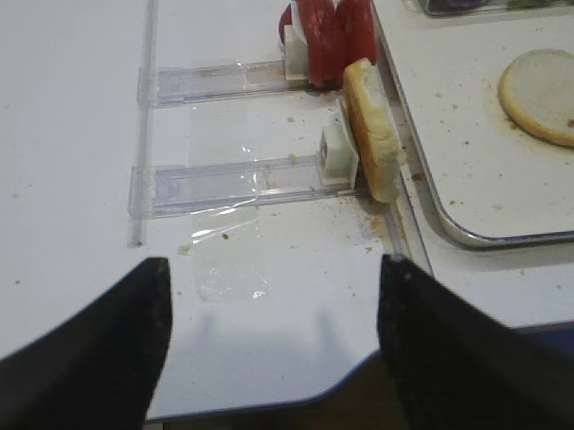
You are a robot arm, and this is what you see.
The tomato slices seen at (332, 34) is to the right of the end effector, true? Reply YES or NO.
YES
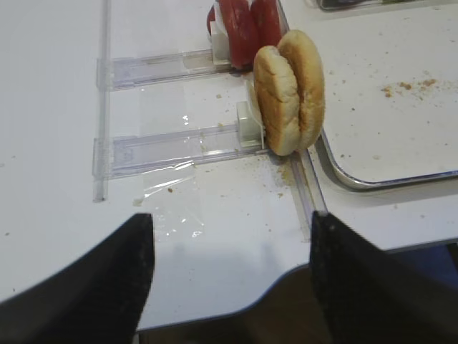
The tray stand pale bun halves seen at (286, 89) is to the right of the end effector, true? Reply YES or NO.
YES
